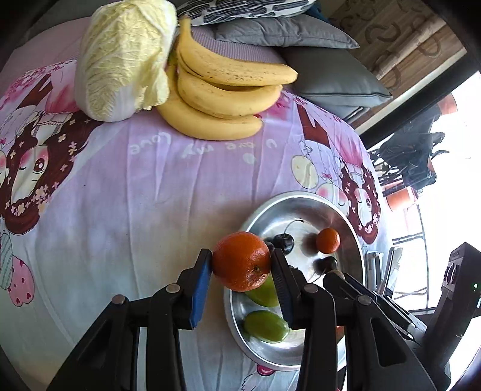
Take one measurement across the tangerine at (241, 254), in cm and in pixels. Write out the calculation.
Real size ~ 3.8 cm
Opposite edges: (241, 231), (241, 291)
Size in pixels = 291 - 231 = 60 px
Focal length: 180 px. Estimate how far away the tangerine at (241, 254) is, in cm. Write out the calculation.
Depth = focal length * real size / size in pixels = 180 * 3.8 / 60 = 11.4 cm
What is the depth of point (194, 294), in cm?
7.4
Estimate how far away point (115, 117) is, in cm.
16.9
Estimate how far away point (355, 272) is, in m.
0.243
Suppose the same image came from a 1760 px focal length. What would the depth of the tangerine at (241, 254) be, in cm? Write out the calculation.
Depth = focal length * real size / size in pixels = 1760 * 3.8 / 60 = 111.5 cm
